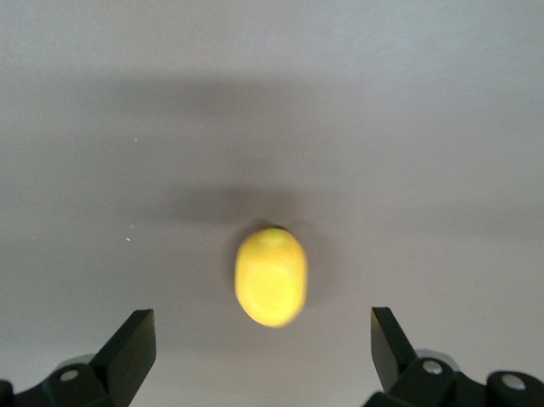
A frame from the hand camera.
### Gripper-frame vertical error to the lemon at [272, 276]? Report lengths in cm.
3.0 down

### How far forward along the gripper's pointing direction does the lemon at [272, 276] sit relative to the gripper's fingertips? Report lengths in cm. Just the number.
12.2

